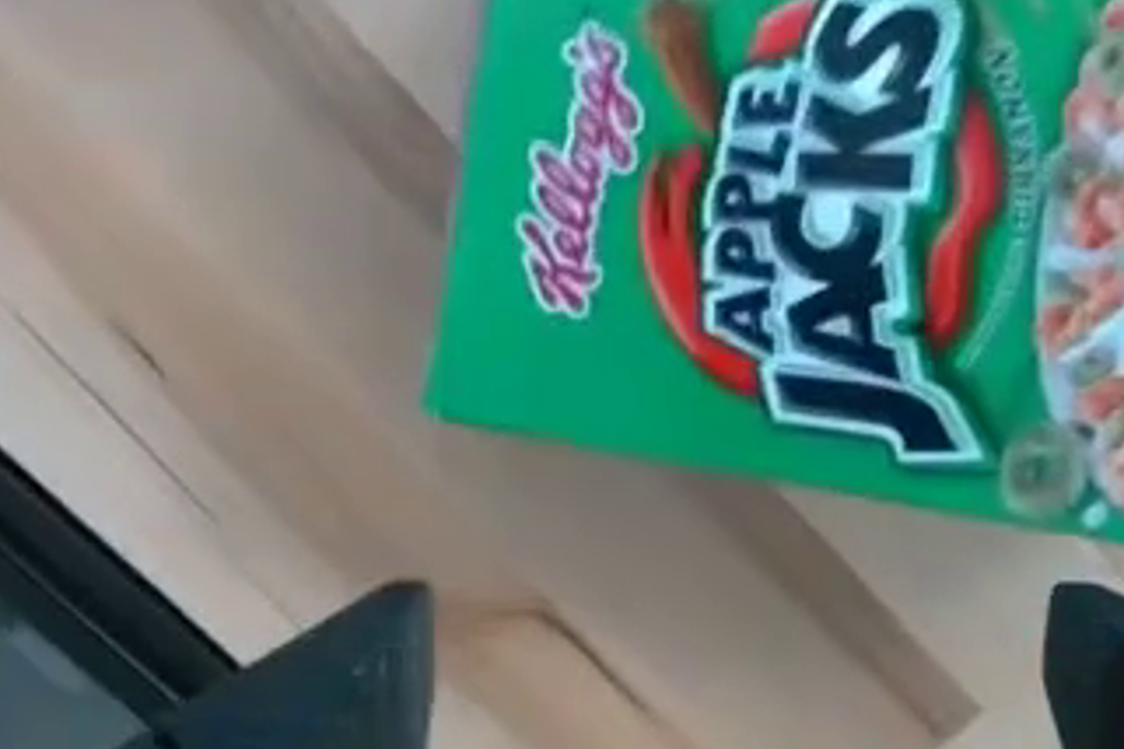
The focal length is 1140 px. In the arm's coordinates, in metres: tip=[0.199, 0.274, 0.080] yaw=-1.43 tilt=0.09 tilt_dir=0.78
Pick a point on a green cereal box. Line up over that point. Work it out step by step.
Green cereal box: at (744, 243)
Where the gripper would land: (739, 399)
Gap right in the picture ≈ -0.001 m
Gap up in the picture ≈ 0.034 m
Picture right, in the arm's axes = (cos(yaw), sin(yaw)) = (cos(-1.43), sin(-1.43)) = (0.140, -0.990)
Picture up, in the arm's axes = (-sin(yaw), cos(yaw)) = (0.990, 0.140)
Move = gap right × picture right + gap up × picture up = -0.001 × (0.140, -0.990) + 0.034 × (0.990, 0.140) = (0.034, 0.006) m
New position = tip + move = (0.199, 0.274) + (0.034, 0.006) = (0.233, 0.280) m
Length of the move = √(0.034² + 0.006²) = 0.035 m
Already lined up (within 0.02 m)? 0.035 ≥ 0.02, so no
